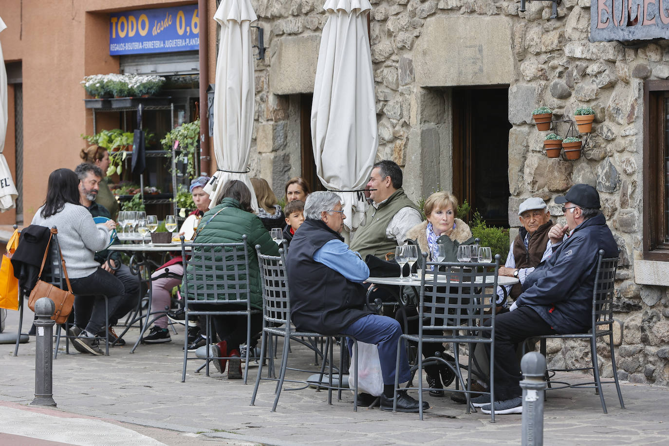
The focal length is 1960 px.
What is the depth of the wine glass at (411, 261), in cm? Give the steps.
Edges: (411, 244), (411, 278)
Actual size ≈ 22.6 cm
Size in pixels = 278 − 244 = 34 px
Depth = focal length × actual size ÷ size in pixels = 1960 × 22.6 ÷ 34 = 1302.8 cm
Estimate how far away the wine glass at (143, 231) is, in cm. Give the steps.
Edges: (138, 218), (144, 243)
Actual size ≈ 23.3 cm
Size in pixels = √((144 − 138)² + (243 − 218)²) = 26 px
Depth = focal length × actual size ÷ size in pixels = 1960 × 23.3 ÷ 26 = 1756.5 cm
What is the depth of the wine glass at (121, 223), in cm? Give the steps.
Edges: (120, 211), (122, 232)
Actual size ≈ 19.9 cm
Size in pixels = √((122 − 120)² + (232 − 211)²) = 21 px
Depth = focal length × actual size ÷ size in pixels = 1960 × 19.9 ÷ 21 = 1857.3 cm
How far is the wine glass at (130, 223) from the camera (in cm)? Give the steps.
Edges: (130, 210), (130, 232)
Actual size ≈ 19.9 cm
Size in pixels = 232 − 210 = 22 px
Depth = focal length × actual size ÷ size in pixels = 1960 × 19.9 ÷ 22 = 1772.9 cm
